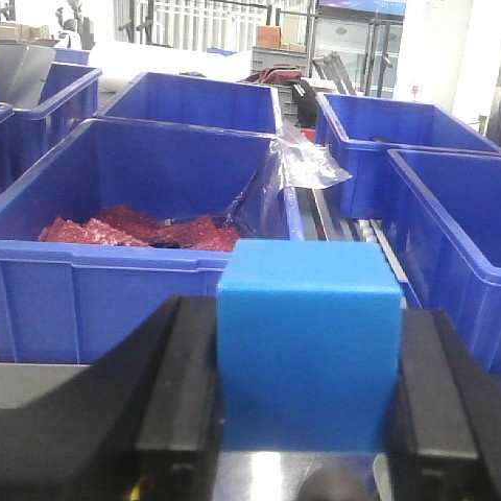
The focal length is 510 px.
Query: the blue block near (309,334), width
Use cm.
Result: Approximately 3.3 centimetres.
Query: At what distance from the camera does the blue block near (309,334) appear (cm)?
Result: Approximately 9.2 centimetres.
